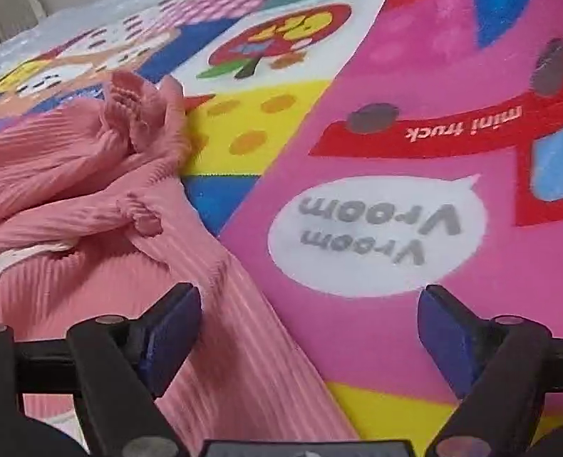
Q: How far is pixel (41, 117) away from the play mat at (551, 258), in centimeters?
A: Approximately 28.9 centimeters.
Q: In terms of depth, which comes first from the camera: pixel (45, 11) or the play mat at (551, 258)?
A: The play mat at (551, 258) sits closer.
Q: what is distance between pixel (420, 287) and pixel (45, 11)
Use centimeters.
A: 249.0 centimeters or so.
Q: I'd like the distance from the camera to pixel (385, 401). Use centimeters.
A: Estimated at 14.3 centimeters.
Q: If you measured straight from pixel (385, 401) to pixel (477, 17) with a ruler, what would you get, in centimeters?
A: Straight line: 22.7 centimeters.
